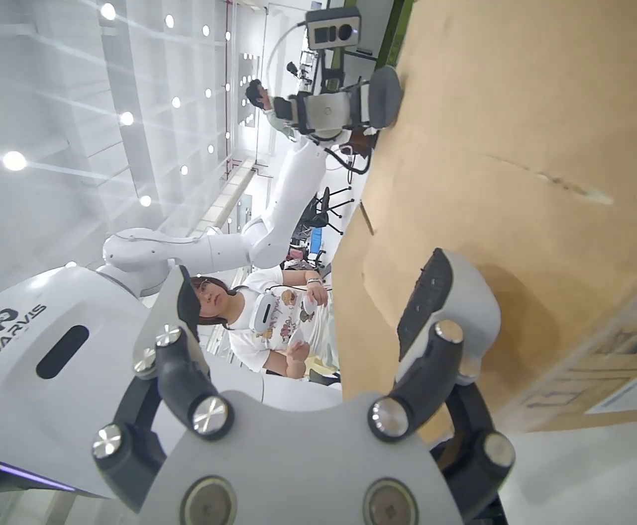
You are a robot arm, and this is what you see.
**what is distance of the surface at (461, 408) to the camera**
7.1 cm

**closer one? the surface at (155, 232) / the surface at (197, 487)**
the surface at (197, 487)

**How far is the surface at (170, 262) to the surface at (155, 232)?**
7.3 cm

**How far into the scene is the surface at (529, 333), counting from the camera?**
7.9 cm

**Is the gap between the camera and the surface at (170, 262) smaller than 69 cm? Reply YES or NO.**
YES

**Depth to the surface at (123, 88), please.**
361.1 cm

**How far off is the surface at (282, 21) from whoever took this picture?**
506.8 cm

